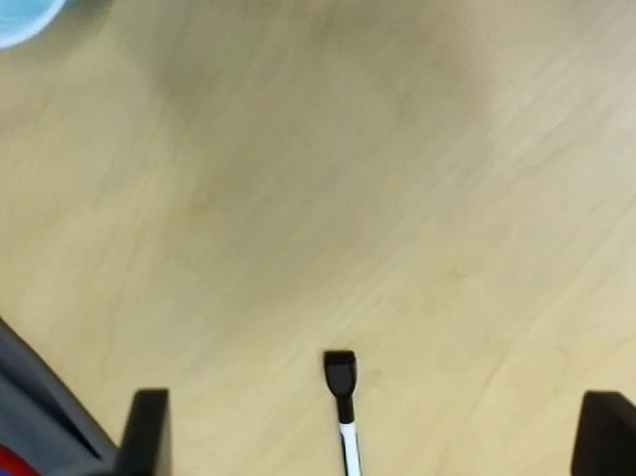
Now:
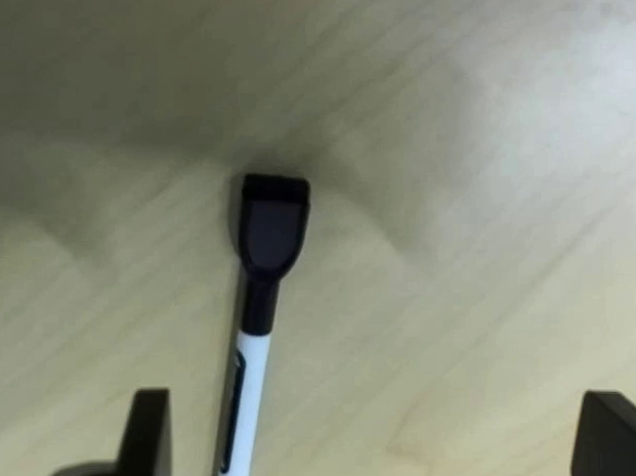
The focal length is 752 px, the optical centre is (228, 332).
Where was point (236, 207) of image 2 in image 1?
[325, 366]
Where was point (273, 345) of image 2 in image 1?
[357, 428]
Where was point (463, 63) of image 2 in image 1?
[409, 297]
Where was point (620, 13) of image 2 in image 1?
[474, 268]
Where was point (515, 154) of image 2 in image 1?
[449, 330]
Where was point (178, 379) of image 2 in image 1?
[317, 447]
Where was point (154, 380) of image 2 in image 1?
[306, 448]
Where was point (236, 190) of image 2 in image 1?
[323, 359]
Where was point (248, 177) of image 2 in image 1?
[326, 354]
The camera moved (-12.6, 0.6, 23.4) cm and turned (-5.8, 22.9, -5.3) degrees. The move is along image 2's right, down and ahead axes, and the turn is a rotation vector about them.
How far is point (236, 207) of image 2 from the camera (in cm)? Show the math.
Same point in image 1: (325, 366)
Lens distortion: small
Corrected for the turn = (325, 366) rotated by (5.8, -22.9, 5.3) degrees = (19, 283)
Shift in x = 19 - 236 = -217 px
Pixels from centre = 19 - 228 = -209 px
Depth = (focal length * move right - pixels from centre * move ahead) / shift = (752 * (-12.6) - (-209) * 23.4) / (-217) = (-9475.2 - (-4890.6)) / (-217) = -4584.6 / (-217) = 21.1 cm
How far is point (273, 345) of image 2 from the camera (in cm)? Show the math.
Same point in image 1: (357, 428)
Lens distortion: small
Corrected for the turn = (357, 428) rotated by (5.8, -22.9, 5.3) degrees = (46, 349)
Shift in x = 46 - 273 = -227 px
Pixels from centre = 46 - 228 = -182 px
Depth = (focal length * move right - pixels from centre * move ahead) / shift = (752 * (-12.6) - (-182) * 23.4) / (-227) = (-9475.2 - (-4258.8)) / (-227) = -5216.4 / (-227) = 23.0 cm
